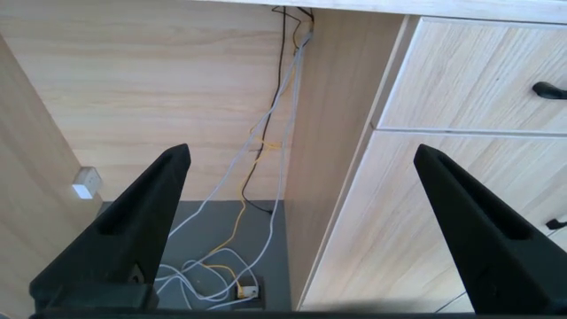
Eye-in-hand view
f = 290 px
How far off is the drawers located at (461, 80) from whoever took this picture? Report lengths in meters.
roughly 0.32 m

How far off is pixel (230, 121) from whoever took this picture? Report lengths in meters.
roughly 0.90 m

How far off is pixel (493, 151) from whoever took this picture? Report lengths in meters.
roughly 0.40 m

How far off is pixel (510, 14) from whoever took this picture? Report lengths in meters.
roughly 0.27 m

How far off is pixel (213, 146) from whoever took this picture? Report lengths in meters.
roughly 0.97 m

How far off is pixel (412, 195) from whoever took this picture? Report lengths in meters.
roughly 0.44 m

